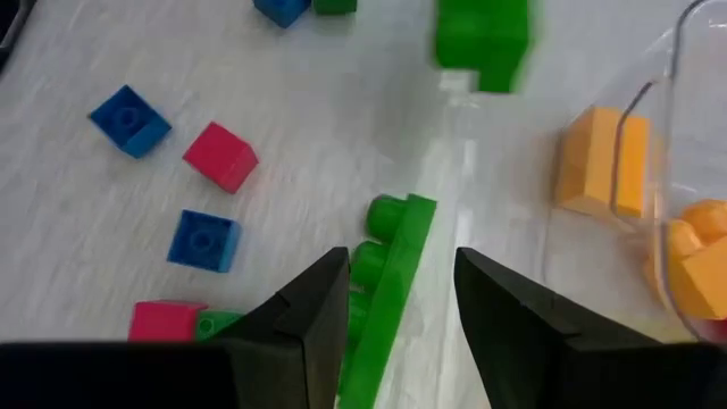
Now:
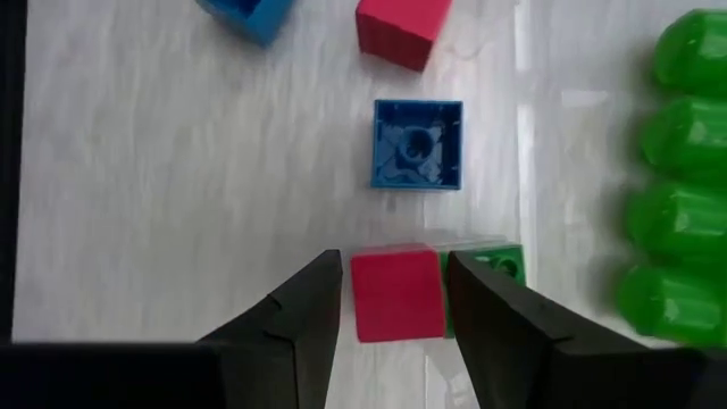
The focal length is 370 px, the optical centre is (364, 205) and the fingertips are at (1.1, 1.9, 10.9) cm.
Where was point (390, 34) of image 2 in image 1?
[202, 172]
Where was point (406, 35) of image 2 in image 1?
[209, 176]
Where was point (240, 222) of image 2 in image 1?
[90, 269]
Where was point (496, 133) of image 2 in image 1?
[268, 239]
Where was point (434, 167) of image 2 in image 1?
[208, 256]
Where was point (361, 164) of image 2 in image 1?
[170, 245]
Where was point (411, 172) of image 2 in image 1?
[193, 256]
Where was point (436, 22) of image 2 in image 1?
[225, 172]
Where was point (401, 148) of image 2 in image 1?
[191, 241]
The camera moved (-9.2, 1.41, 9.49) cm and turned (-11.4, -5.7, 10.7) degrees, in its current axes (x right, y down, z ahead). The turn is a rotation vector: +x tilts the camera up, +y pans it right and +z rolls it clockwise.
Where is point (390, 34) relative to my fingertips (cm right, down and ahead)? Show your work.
Match in image 1: (202, 172)
Lens distortion: small
Corrected for the turn = (202, 172) rotated by (11.4, 5.7, -10.7) degrees = (230, 126)
Shift in x = 230 − 390 = -160 px
Pixels from centre = 230 − 364 = -134 px
Depth = (focal length × move right − pixels from centre × move ahead) / shift = (370 × (-9.2) − (-134) × 9.49) / (-160) = (-3404 − (-1271.66)) / (-160) = -2132.34 / (-160) = 13.3 cm
Right of the camera = (x − centre x) × depth / focal length = (390 − 364) × 13.3 / 370 = 0.9 cm
Down from the camera = (y − centre y) × depth / focal length = (34 − 205) × 13.3 / 370 = -6.1 cm
From the fingertips = (right, down, depth) − fingertips = (0.9, -6.1, 13.3) − (1.1, 1.9, 10.9) = (-0.2, -8.0, 2.4) cm
Between the fingers? no
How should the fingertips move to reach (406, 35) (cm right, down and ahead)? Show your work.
Match in image 1: (209, 176)
Lens distortion: small
Corrected for the turn = (209, 176) rotated by (11.4, 5.7, -10.7) degrees = (238, 129)
Shift in x = 238 − 406 = -168 px
Pixels from centre = 238 − 364 = -126 px
Depth = (focal length × move right − pixels from centre × move ahead) / shift = (370 × (-9.2) − (-126) × 9.49) / (-168) = (-3404 − (-1195.74)) / (-168) = -2208.26 / (-168) = 13.1 cm
Right of the camera = (x − centre x) × depth / focal length = (406 − 364) × 13.1 / 370 = 1.5 cm
Down from the camera = (y − centre y) × depth / focal length = (35 − 205) × 13.1 / 370 = -6.0 cm
From the fingertips = (right, down, depth) − fingertips = (1.5, -6.0, 13.1) − (1.1, 1.9, 10.9) = (0.4, -7.9, 2.2) cm
Between the fingers? no
